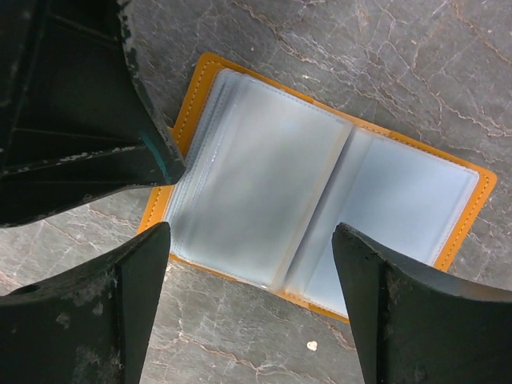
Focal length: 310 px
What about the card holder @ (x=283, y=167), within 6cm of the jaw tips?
Yes
